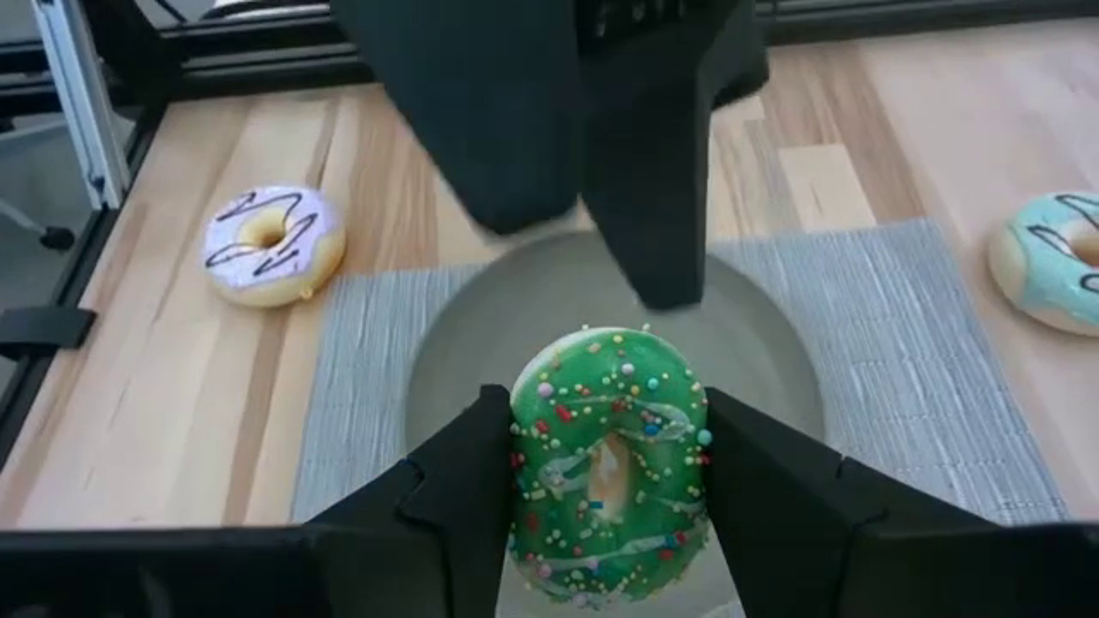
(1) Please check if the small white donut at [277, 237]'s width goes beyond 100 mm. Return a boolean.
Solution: false
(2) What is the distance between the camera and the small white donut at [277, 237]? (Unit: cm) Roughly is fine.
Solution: 33 cm or so.
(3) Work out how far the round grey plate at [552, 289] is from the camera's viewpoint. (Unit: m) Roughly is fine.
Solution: The round grey plate at [552, 289] sits about 0.31 m away.
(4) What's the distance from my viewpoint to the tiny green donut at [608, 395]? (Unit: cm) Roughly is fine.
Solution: 9 cm from the camera.
